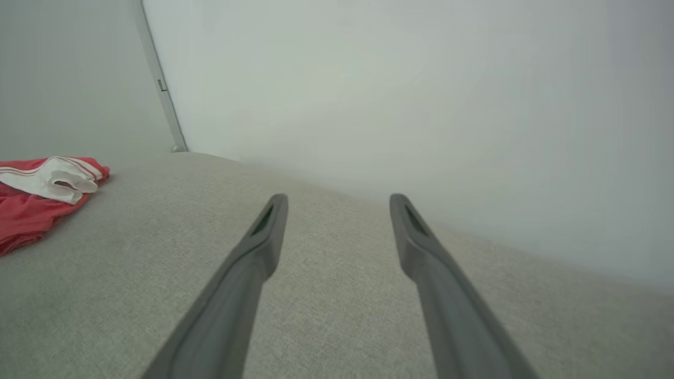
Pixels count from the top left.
<question>Find a pale wall and give the pixel.</question>
<answer>x=395, y=80</answer>
